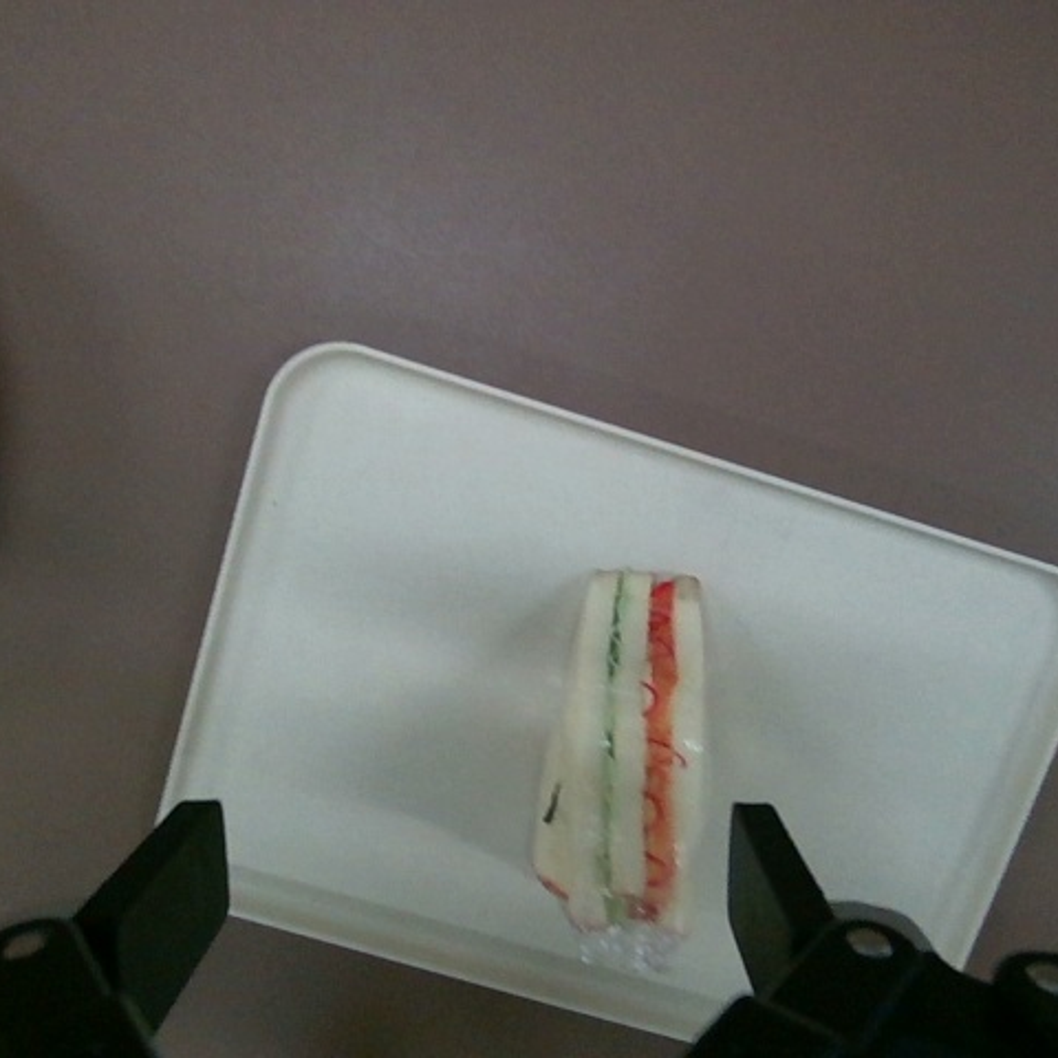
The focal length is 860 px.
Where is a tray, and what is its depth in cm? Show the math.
Pixel: (426, 519)
Edges: (214, 604), (1008, 856)
Size in pixels = √((1008 - 214)² + (856 - 604)²) = 833 px
Real size ≈ 38.4 cm
Distance = focal length × real size / size in pixels = 860 × 38.4 / 833 = 39.6 cm
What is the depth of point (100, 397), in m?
0.37
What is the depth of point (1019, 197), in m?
0.36
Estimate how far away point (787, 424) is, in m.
0.37
